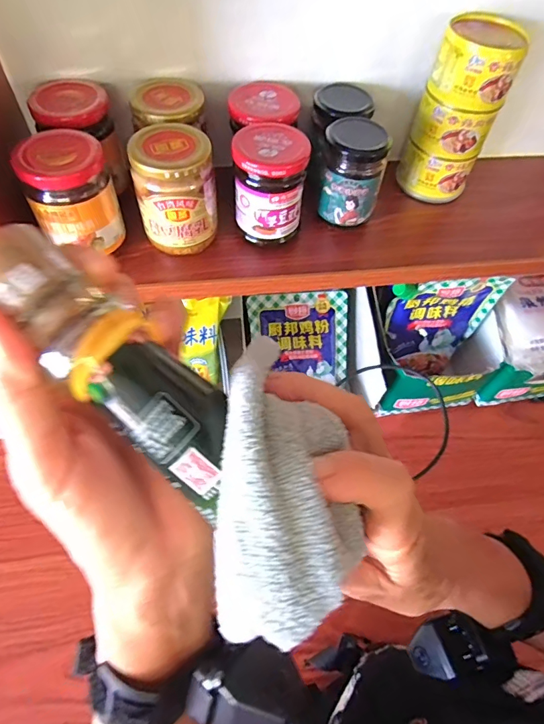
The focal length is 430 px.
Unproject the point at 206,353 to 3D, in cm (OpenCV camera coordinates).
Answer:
(-8.5, -1.1, 57.0)

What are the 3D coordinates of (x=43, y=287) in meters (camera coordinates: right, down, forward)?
(-0.075, -0.024, 0.143)

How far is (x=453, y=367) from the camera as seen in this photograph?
2.199ft

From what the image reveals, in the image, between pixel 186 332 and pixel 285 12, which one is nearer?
pixel 285 12

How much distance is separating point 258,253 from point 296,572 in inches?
13.46

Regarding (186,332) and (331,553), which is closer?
(331,553)

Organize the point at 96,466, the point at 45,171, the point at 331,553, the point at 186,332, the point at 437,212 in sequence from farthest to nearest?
the point at 186,332, the point at 437,212, the point at 45,171, the point at 96,466, the point at 331,553

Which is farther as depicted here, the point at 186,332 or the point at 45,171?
the point at 186,332

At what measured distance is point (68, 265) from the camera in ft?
0.510

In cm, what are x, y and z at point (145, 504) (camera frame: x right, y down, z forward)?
(-4.8, 5.4, 16.5)

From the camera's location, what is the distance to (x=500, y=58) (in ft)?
1.166

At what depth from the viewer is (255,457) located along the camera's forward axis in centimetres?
13.2

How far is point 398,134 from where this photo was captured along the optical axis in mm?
469

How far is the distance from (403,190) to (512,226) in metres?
0.133

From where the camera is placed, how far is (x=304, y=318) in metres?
0.598

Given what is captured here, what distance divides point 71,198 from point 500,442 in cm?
62.7

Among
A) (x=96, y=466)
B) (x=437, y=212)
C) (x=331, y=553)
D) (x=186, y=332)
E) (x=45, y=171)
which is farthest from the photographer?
(x=186, y=332)

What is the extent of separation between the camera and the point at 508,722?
230mm

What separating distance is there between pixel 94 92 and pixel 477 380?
52.2 cm

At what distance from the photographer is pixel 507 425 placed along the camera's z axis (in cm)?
65.3

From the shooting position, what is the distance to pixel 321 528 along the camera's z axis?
13.2 centimetres

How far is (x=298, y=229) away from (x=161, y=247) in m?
0.132

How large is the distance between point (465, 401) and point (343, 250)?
33.3 cm
